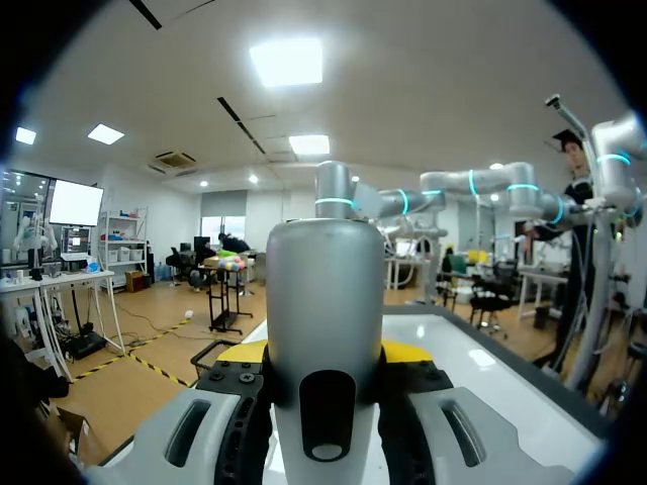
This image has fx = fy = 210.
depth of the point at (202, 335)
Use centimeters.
186.7 cm

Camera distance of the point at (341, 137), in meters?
2.918 m

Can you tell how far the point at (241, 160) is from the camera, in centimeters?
359.9 cm

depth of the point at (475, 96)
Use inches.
56.4 in

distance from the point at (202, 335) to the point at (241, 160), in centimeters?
317.2 cm

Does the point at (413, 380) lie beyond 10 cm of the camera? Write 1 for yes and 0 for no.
0

